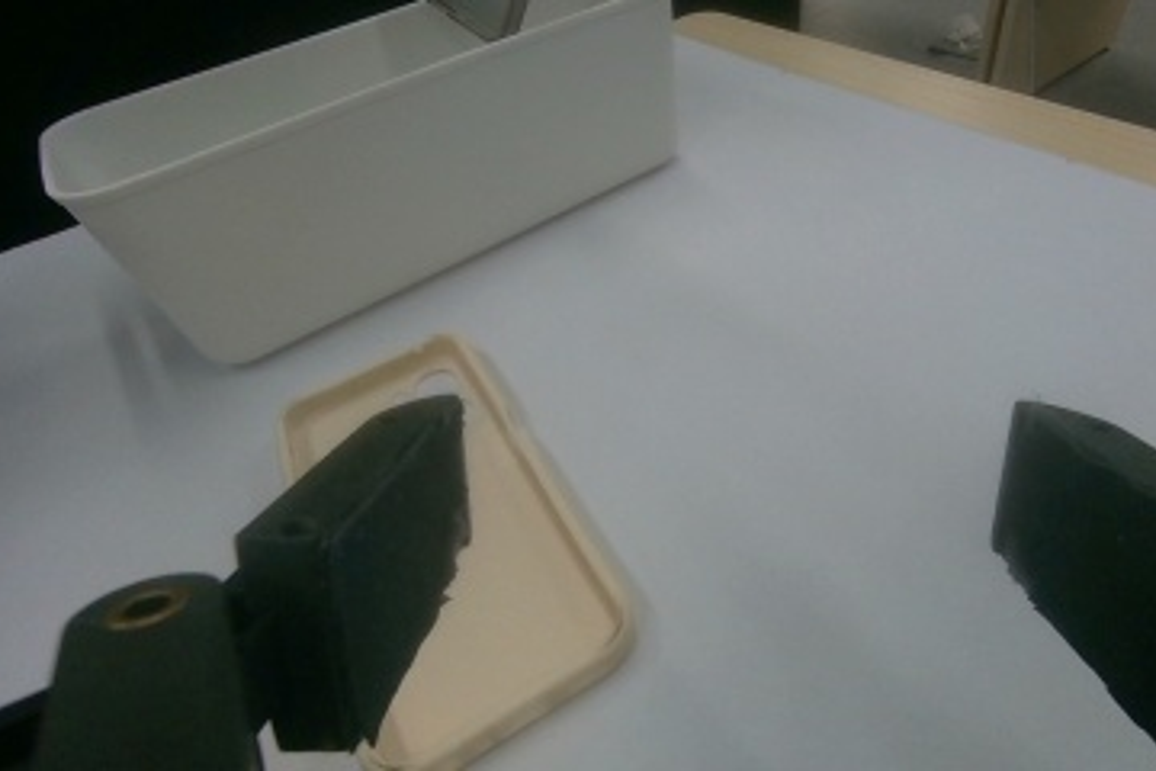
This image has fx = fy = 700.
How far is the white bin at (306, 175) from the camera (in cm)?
30.4
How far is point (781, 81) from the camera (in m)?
0.452
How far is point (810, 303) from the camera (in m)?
0.300
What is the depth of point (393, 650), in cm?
7.8
